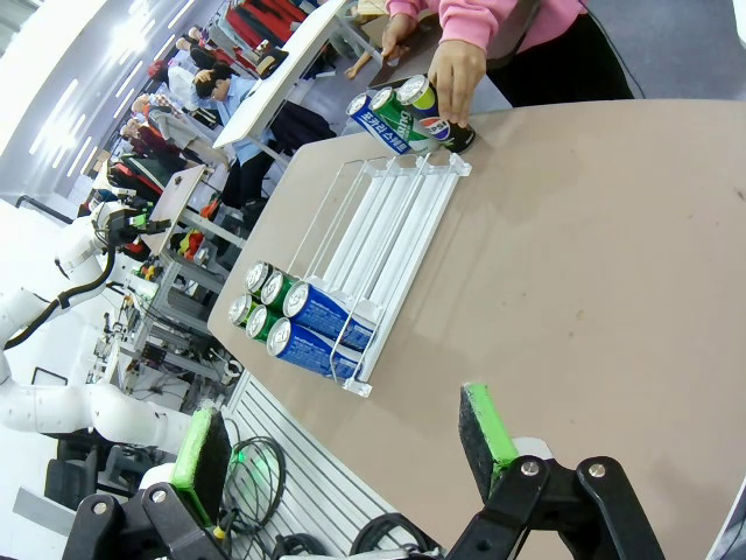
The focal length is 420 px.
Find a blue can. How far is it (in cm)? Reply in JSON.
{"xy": [311, 309], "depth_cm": 53.0}
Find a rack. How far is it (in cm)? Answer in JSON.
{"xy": [368, 253], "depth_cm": 70.5}
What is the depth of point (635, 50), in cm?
149.4
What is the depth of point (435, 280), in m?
0.580
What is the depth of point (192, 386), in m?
3.259
